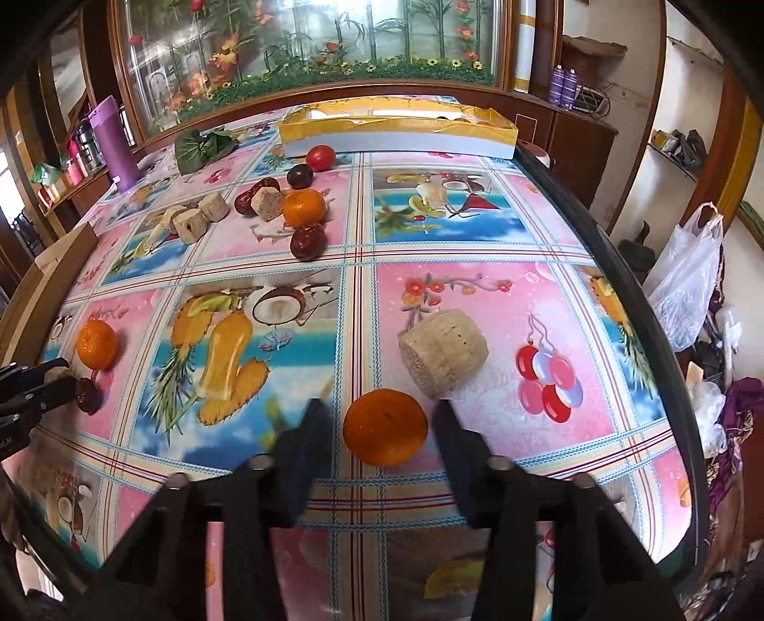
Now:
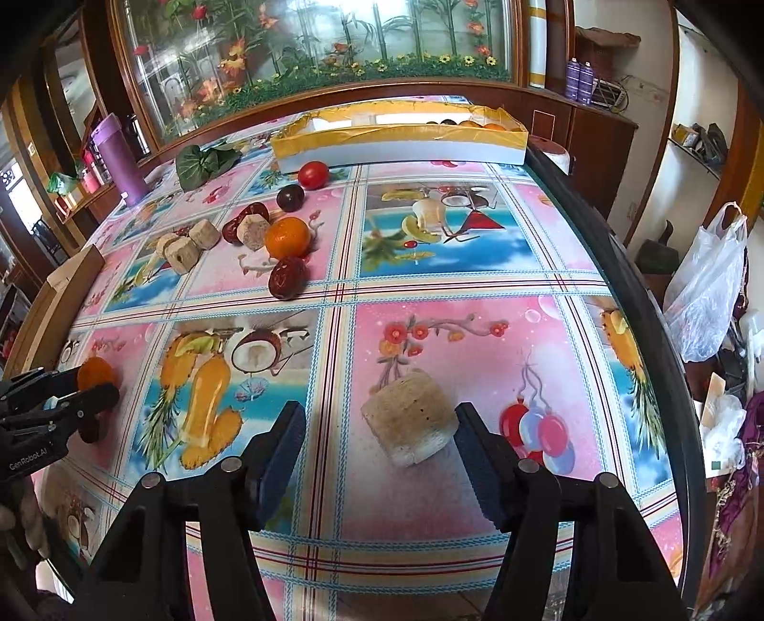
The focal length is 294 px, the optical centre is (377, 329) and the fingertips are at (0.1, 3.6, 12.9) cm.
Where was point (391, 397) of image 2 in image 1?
[431, 325]
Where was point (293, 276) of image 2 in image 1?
[316, 238]
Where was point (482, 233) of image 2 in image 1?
[481, 212]
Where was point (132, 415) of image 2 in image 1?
[137, 378]
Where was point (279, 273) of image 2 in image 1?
[302, 234]
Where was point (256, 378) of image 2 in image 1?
[281, 329]
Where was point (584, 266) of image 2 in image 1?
[572, 242]
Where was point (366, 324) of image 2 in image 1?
[387, 280]
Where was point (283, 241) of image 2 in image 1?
[302, 209]
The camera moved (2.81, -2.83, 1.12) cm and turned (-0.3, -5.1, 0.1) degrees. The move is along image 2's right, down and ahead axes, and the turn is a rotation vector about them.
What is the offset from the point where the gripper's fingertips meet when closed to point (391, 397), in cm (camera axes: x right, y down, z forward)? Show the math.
Match in image 1: (431, 325)
Lens distortion: small
With the camera's turn undone = (431, 325) rotated by (0.3, 5.1, -0.1) degrees = (459, 323)
Shift in y = 323 − 397 = -74 px
Pixels from centre = 323 − 329 = -6 px
Depth = (focal length × move down − pixels from centre × move ahead) ÷ shift = (294 × (-2.83) − (-6) × 1.12) ÷ (-74) = (-832.02 − (-6.72)) ÷ (-74) = -825.3 ÷ (-74) = 11.2 cm
Right of the camera = (x − centre x) × depth ÷ focal length = (391 − 377) × 11.2 ÷ 294 = 0.5 cm
Down from the camera = (y − centre y) × depth ÷ focal length = (397 − 329) × 11.2 ÷ 294 = 2.6 cm
From the fingertips = (right, down, depth) − fingertips = (0.5, 2.6, 11.2) − (0.1, 3.6, 12.9) = (0.4, -1.0, -1.7) cm
Between the fingers? maybe
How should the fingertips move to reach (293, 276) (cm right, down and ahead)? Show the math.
Match in image 1: (316, 238)
Lens distortion: small
With the camera's turn undone = (316, 238) rotated by (0.3, 5.1, -0.1) degrees = (343, 238)
Shift in x = 343 − 293 = 50 px
Pixels from centre = 343 − 377 = -34 px
Depth = (focal length × move right − pixels from centre × move ahead) ÷ shift = (294 × 2.81 − (-34) × 1.12) ÷ 50 = (826.14 − (-38.08)) ÷ 50 = 864.22 ÷ 50 = 17.3 cm
Right of the camera ≈ -5.1 cm
Down from the camera ≈ -3.2 cm
From the fingertips = (right, down, depth) − fingertips = (-5.1, -3.2, 17.3) − (0.1, 3.6, 12.9) = (-5.2, -6.8, 4.4) cm
Between the fingers? no
